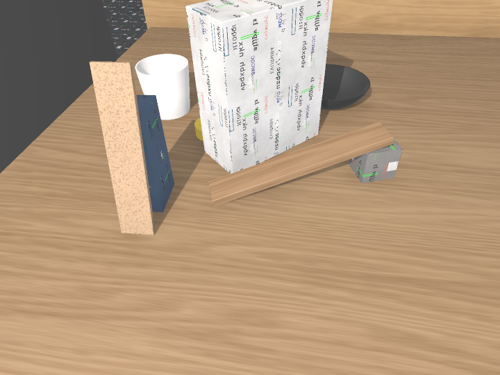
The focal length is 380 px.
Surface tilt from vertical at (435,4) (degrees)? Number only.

0

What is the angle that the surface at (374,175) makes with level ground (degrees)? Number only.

90

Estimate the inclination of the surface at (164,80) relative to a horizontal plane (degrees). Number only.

86

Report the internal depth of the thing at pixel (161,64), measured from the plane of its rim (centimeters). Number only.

8

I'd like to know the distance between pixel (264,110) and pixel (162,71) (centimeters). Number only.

27

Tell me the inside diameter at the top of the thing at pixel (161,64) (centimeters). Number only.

8

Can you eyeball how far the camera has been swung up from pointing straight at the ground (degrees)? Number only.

48

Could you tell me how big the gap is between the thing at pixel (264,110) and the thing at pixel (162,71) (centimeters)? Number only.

11

